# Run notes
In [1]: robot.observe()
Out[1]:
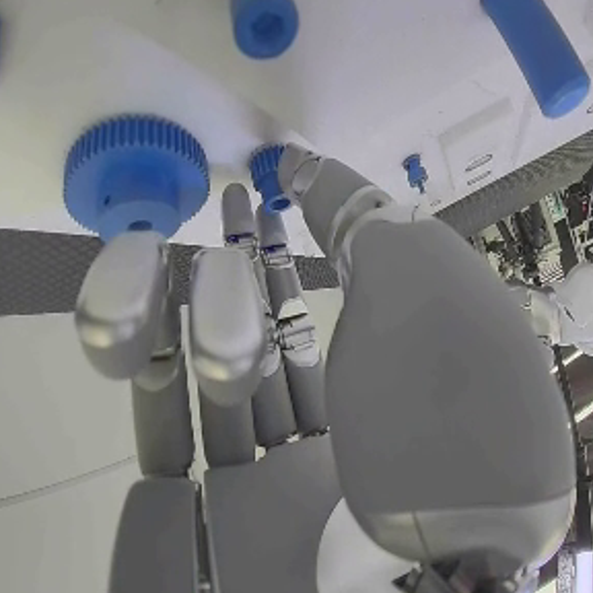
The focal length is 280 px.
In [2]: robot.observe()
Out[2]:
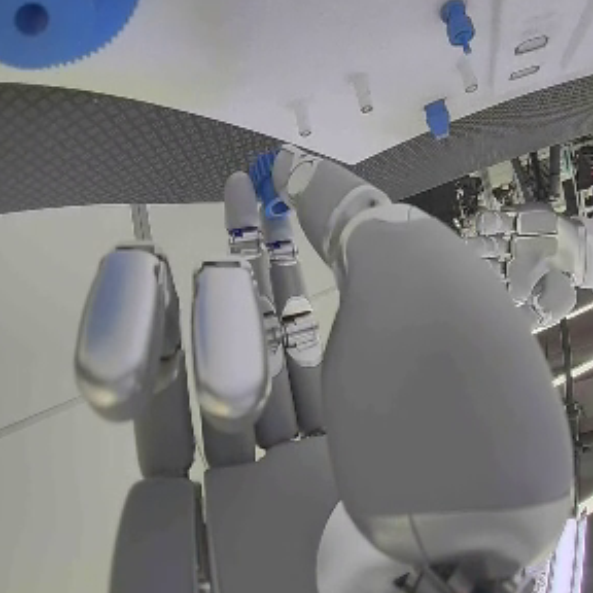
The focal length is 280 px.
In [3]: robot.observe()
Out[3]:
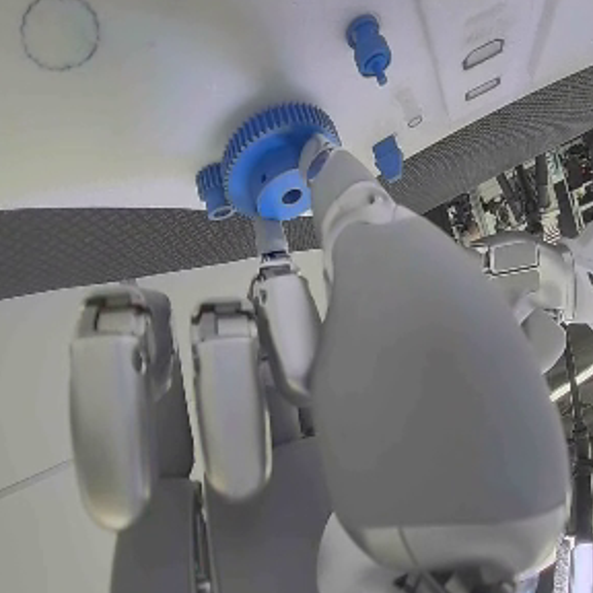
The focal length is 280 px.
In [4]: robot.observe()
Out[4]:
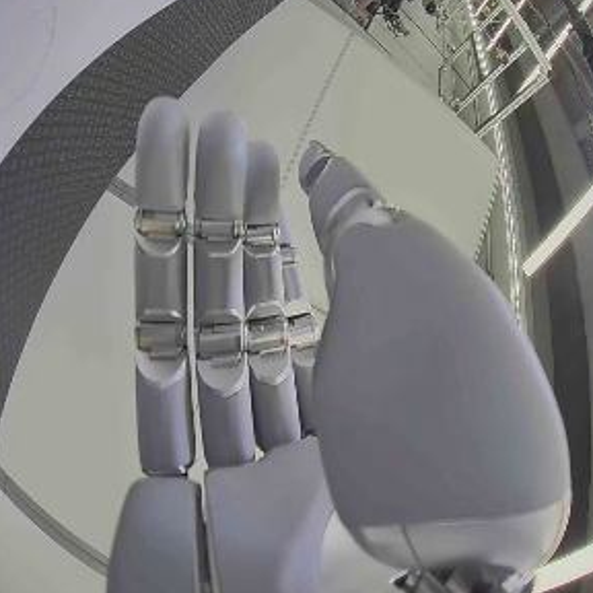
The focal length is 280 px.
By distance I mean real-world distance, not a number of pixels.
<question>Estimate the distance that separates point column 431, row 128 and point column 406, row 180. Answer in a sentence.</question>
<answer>From point column 431, row 128 to point column 406, row 180 it is 264 mm.</answer>
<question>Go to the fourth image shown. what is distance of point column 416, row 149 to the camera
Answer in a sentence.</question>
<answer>In camera coordinates, point column 416, row 149 has a depth of 1127 mm.</answer>
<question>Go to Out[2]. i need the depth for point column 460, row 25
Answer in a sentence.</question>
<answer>Relative to the camera, point column 460, row 25 sits at a depth of 91 mm.</answer>
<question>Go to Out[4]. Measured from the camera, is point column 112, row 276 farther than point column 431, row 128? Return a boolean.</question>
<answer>false</answer>
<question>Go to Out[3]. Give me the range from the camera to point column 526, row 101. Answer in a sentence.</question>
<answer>The estimated depth of point column 526, row 101 from the camera is 175 mm.</answer>
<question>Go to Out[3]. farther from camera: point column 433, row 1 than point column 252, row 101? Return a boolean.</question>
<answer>false</answer>
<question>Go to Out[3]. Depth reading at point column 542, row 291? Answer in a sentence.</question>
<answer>Point column 542, row 291 has a depth from the camera of 169 mm.</answer>
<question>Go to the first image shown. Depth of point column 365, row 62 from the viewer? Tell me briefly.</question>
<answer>Point column 365, row 62 sits 80 mm from the camera.</answer>
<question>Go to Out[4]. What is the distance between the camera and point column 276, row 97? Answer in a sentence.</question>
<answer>The camera is separated from point column 276, row 97 by 1066 mm.</answer>
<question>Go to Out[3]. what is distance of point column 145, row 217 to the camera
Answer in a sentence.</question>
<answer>The distance from the camera to point column 145, row 217 is 180 mm.</answer>
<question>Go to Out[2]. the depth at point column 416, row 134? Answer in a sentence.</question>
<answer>From where the picture was taken, point column 416, row 134 is about 256 mm away.</answer>
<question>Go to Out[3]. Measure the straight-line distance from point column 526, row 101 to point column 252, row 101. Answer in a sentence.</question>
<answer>The actual distance between point column 526, row 101 and point column 252, row 101 is close to 255 mm.</answer>
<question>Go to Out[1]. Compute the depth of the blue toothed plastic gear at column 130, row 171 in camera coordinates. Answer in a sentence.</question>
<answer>The distance from the camera to the blue toothed plastic gear at column 130, row 171 is 90 mm.</answer>
